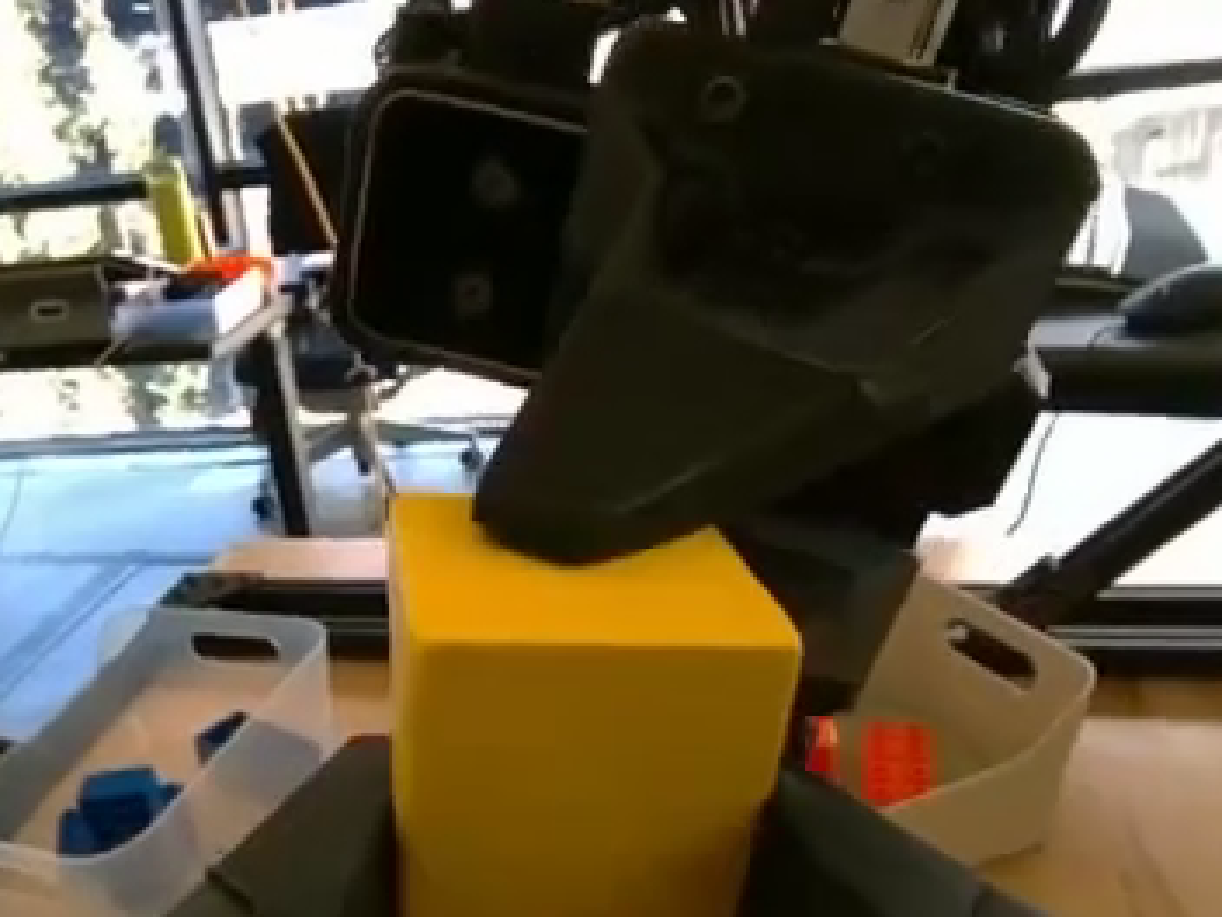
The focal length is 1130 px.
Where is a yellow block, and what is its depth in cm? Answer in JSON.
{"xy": [595, 679], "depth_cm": 8.1}
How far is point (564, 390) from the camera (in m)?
0.111
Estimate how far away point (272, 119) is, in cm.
304.1
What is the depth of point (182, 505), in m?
3.517
